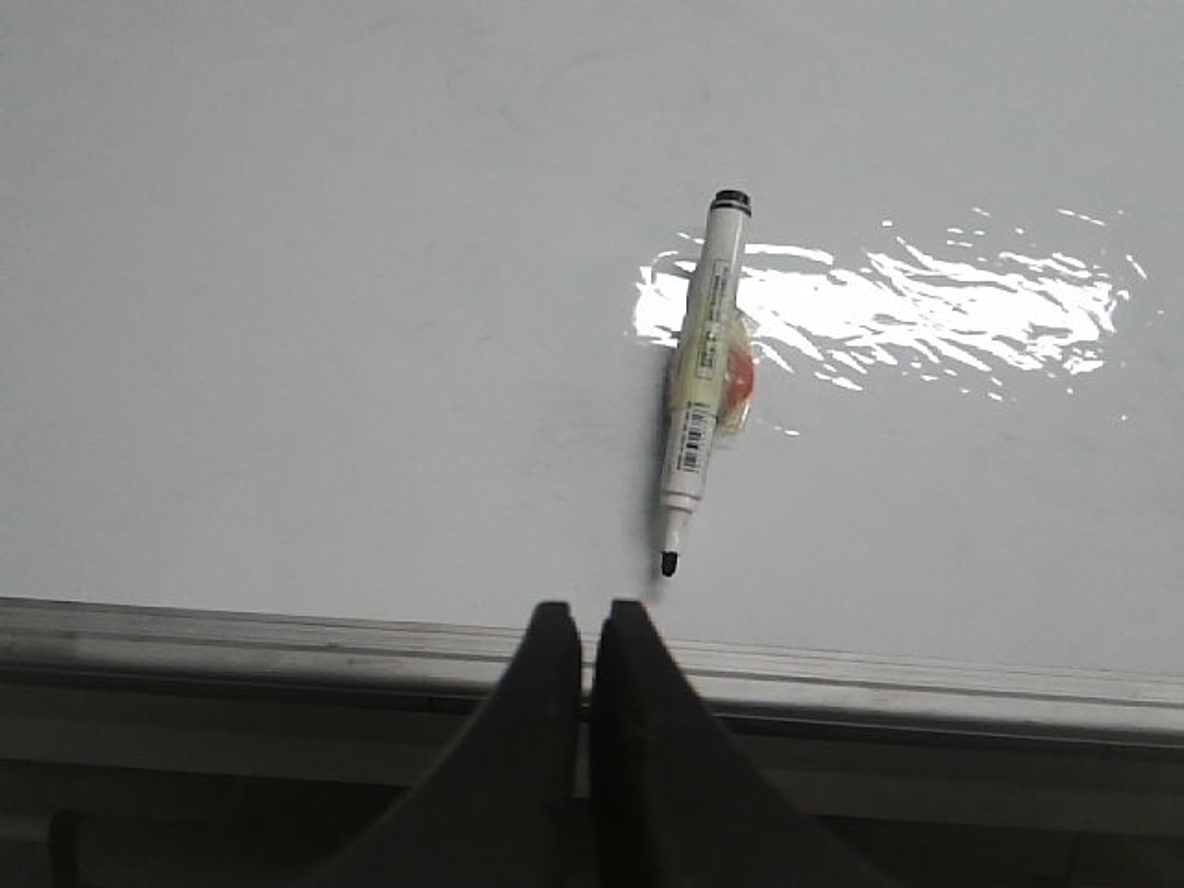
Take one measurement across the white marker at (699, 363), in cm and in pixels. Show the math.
Physical size: about 13.7 cm
Edge pixels: (670, 574), (724, 192)
Size in the image = sqrt((724 - 670)^2 + (574 - 192)^2) = 386 px
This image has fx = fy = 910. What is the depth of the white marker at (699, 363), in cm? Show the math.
Distance = focal length * physical size / size in the image = 910 * 13.7 / 386 = 32.3 cm
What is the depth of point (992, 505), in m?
0.32
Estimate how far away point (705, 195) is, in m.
0.35
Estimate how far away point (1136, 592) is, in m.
0.31
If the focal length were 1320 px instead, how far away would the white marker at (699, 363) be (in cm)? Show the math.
Distance = focal length * physical size / size in the image = 1320 * 13.7 / 386 = 46.8 cm
